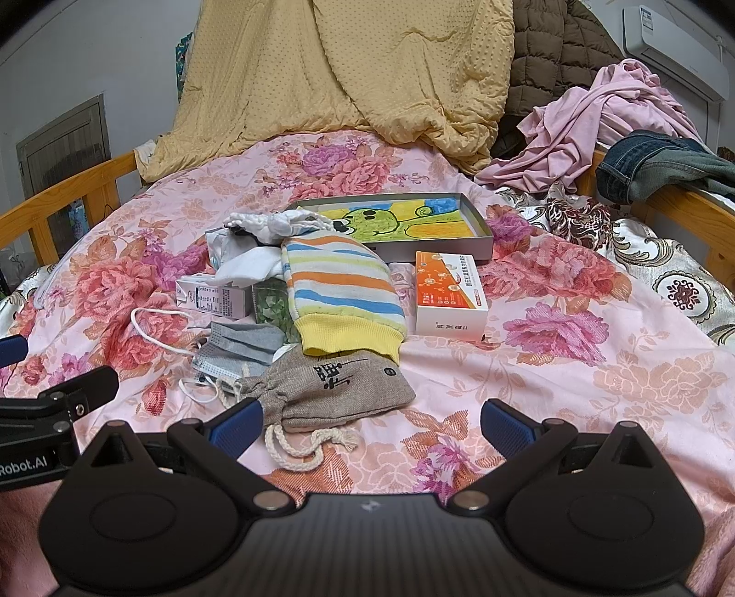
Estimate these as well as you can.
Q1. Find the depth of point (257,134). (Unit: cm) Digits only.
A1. 84.8

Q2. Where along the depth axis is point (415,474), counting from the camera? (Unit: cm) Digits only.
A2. 22.8

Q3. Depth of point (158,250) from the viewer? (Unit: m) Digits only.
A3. 0.467

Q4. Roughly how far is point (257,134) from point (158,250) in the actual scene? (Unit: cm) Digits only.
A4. 57.2

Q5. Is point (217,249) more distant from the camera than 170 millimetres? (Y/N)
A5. Y

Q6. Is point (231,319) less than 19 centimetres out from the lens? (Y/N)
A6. N

